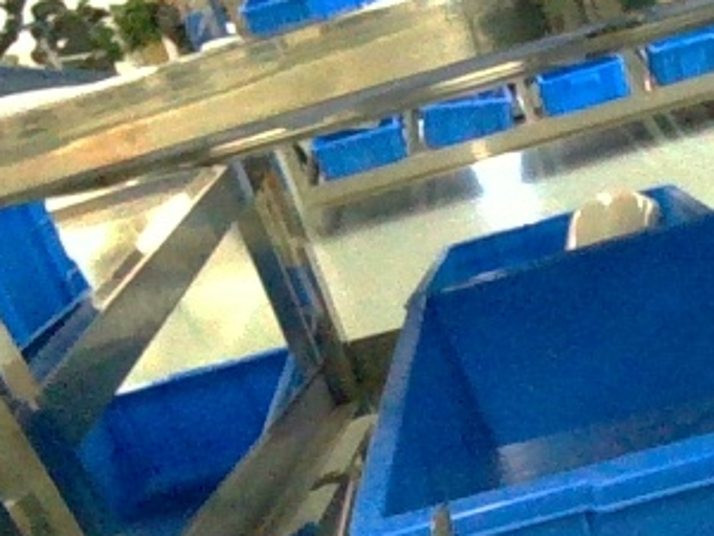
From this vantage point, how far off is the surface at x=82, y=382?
79.4 cm
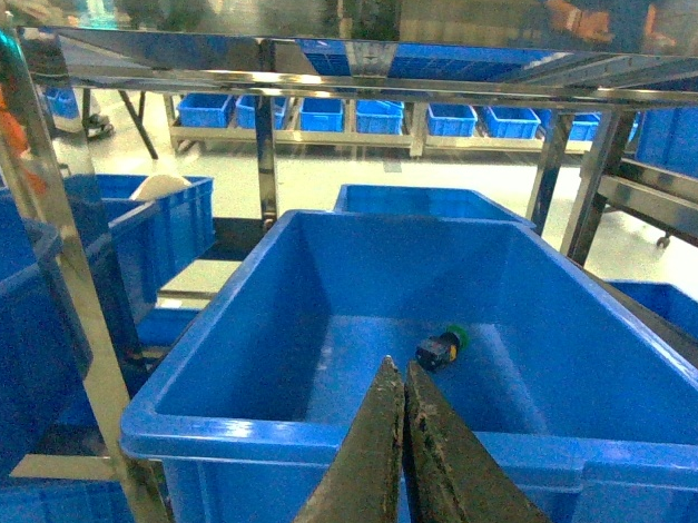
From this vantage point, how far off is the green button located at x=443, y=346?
56.7 cm
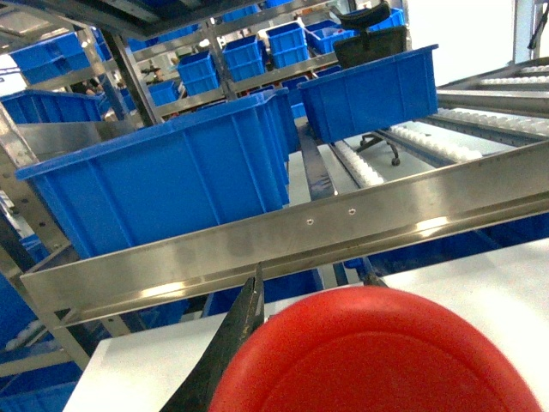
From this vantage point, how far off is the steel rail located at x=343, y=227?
46.7 cm
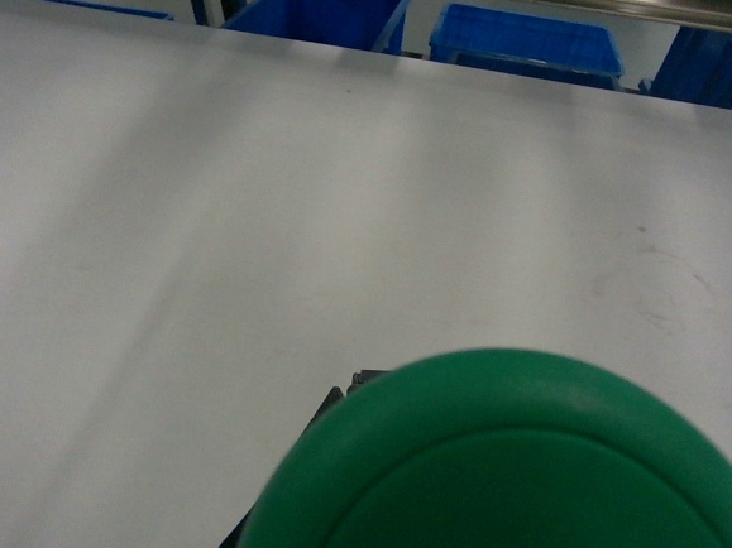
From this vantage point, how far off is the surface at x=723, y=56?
68.4 cm
